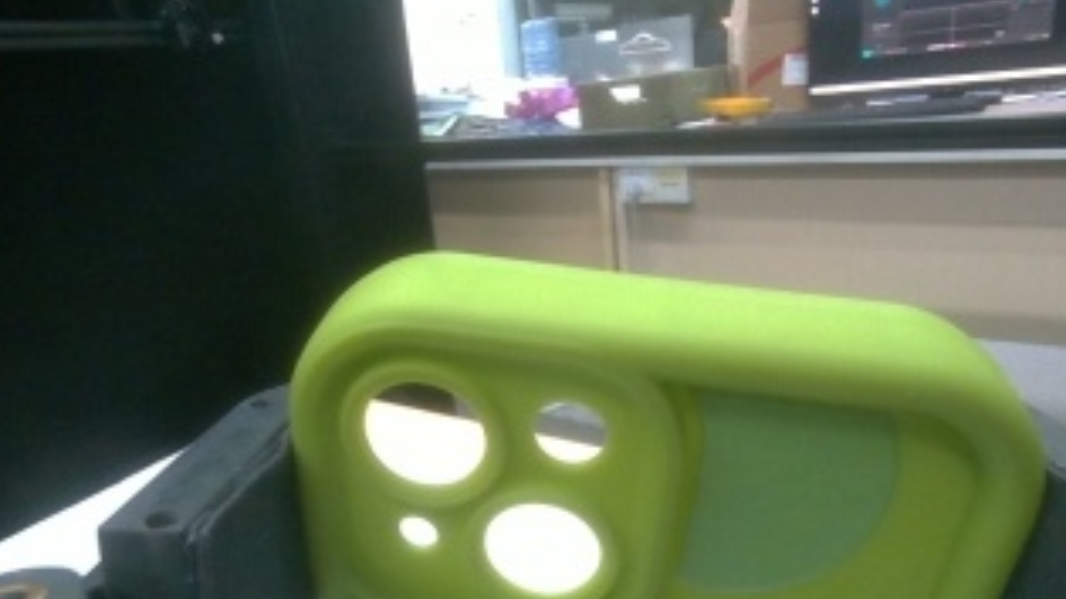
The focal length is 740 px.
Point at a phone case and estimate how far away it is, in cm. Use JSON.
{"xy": [681, 593], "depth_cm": 8.2}
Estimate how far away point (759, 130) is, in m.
1.09
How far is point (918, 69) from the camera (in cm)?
171.4
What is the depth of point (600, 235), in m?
1.85
